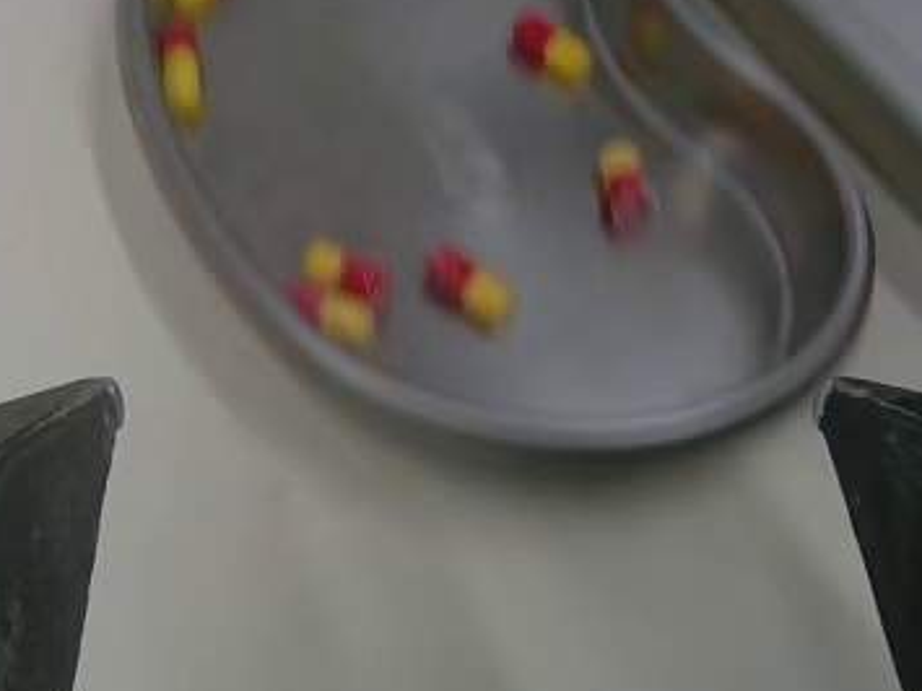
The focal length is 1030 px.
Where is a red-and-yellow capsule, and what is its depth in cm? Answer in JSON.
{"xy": [546, 48], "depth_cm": 20.6}
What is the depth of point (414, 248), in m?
0.18
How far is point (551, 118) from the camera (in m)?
0.20
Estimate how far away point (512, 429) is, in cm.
14.9
